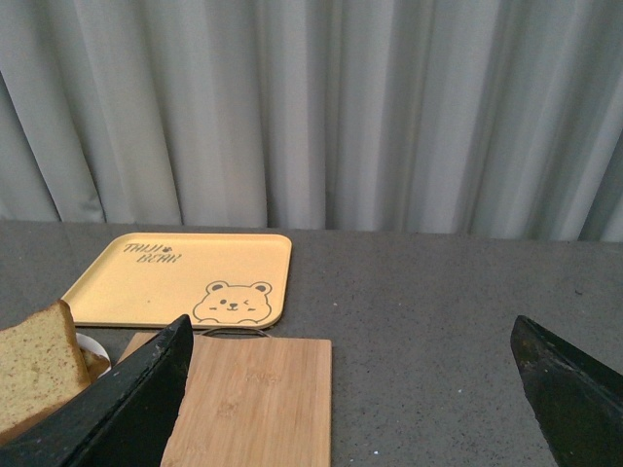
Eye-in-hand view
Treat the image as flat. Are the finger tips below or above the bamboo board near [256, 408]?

above

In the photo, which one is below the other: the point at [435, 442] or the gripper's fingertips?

the point at [435, 442]

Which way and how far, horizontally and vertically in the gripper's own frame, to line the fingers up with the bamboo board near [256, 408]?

6.3 cm to the left, then 26.2 cm down

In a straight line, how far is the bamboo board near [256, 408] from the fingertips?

31.7 cm

